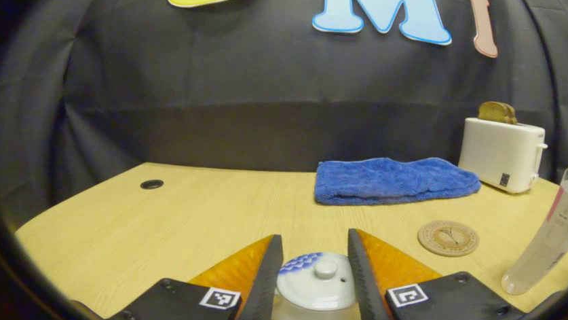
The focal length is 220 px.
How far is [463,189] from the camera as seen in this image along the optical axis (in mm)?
347

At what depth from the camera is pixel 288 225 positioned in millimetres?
331

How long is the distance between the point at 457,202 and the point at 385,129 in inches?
10.59

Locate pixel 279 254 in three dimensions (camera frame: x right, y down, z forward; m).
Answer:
(-0.005, 0.075, 0.138)

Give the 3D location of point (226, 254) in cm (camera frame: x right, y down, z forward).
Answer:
(-7.9, 14.2, 25.6)

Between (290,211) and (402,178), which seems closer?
(290,211)

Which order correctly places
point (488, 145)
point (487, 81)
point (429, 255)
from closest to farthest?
point (429, 255) < point (488, 145) < point (487, 81)

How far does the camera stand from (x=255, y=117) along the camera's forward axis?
0.509 metres

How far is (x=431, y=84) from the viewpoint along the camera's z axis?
435mm

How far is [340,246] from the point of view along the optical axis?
0.270m

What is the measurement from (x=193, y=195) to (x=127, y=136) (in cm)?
38.5

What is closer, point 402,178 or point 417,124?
point 402,178

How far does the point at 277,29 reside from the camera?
0.436m

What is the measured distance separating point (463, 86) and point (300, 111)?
476 mm

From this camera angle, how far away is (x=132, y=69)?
1.578ft

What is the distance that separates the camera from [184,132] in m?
0.543

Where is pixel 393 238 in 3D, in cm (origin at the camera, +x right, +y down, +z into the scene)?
(15.5, 13.6, 27.0)

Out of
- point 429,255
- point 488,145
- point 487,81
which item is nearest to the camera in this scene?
point 429,255

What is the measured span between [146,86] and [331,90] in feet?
1.696

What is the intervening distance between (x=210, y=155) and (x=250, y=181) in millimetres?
148

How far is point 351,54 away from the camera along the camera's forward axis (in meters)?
0.436

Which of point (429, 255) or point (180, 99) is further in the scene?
point (180, 99)

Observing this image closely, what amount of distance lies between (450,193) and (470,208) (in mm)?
63
